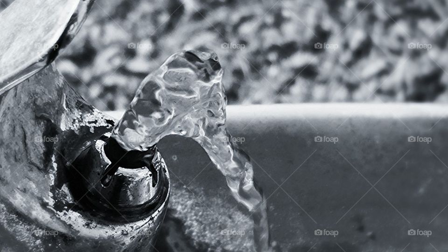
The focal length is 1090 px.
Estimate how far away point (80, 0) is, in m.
0.285
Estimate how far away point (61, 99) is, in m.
0.398
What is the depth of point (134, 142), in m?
0.348
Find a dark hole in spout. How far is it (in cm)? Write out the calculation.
Position in the image: (126, 160)
Edge pixels: (107, 157), (151, 161)
Span in pixels = sqrt((151 - 107)**2 + (161 - 157)**2) = 44 px
Real span ~ 1.5 cm
Distance from the camera = focal length * real span / span in pixels = 1090 * 1.5 / 44 = 37.2 cm
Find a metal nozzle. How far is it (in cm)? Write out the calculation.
Position in the image: (119, 180)
Edge pixels: (73, 172), (168, 189)
Span in pixels = sqrt((168 - 73)**2 + (189 - 172)**2) = 97 px
Real span ~ 3.3 cm
Distance from the camera = focal length * real span / span in pixels = 1090 * 3.3 / 97 = 37.1 cm
